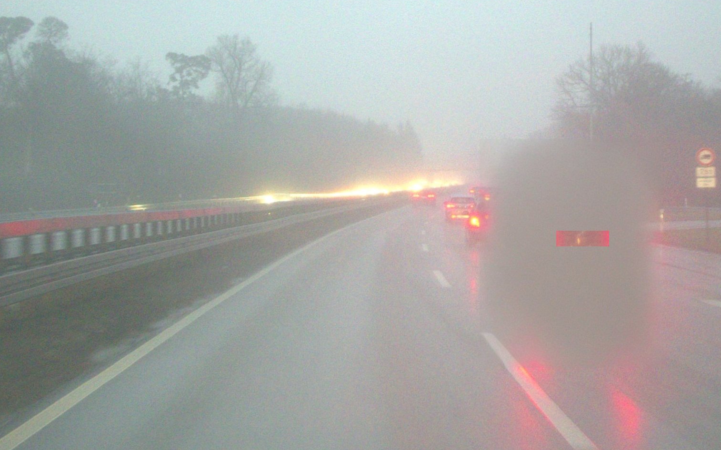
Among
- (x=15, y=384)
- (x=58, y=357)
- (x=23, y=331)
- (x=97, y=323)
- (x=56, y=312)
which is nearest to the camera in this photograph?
(x=15, y=384)

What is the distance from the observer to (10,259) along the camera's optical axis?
17.6 metres

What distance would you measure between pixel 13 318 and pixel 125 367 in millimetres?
3907

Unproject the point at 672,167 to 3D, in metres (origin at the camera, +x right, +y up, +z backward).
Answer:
(10.01, 1.85, -52.31)

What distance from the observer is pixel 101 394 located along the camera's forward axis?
1268 cm

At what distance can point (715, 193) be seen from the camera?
52.2m

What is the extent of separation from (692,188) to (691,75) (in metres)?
3.57

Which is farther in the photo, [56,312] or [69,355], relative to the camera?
[56,312]

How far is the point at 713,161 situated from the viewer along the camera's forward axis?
52132 mm

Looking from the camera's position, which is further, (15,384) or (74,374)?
(74,374)

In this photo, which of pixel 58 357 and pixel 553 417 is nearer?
pixel 553 417

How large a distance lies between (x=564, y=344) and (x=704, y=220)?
31927 mm

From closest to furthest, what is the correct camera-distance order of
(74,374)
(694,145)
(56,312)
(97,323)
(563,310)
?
1. (74,374)
2. (97,323)
3. (56,312)
4. (563,310)
5. (694,145)

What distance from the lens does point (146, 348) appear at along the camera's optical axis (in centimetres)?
1580

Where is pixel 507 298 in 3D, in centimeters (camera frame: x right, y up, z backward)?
(195, -97, -2160)

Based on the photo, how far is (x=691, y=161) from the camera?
5245 centimetres

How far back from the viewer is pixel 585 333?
70.7 feet

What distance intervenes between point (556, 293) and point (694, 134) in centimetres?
3190

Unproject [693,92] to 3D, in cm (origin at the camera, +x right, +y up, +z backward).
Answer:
(1064, 422, -5211)

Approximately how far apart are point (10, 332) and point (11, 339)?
190mm

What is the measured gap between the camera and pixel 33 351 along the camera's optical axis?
1526 centimetres

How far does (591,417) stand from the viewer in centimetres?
1148

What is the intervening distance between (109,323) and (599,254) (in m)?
6.86
